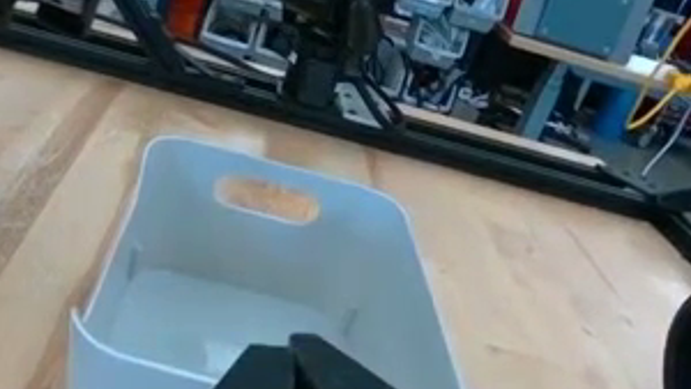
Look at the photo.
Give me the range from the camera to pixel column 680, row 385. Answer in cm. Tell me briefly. The camera is 35.5 cm from pixel column 680, row 385.
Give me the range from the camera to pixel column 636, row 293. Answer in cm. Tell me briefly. The camera is 61.9 cm from pixel column 636, row 293.
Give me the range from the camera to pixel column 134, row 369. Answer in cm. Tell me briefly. The camera is 21.9 cm from pixel column 134, row 369.
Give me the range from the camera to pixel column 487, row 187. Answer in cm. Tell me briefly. The camera is 74.3 cm from pixel column 487, row 187.
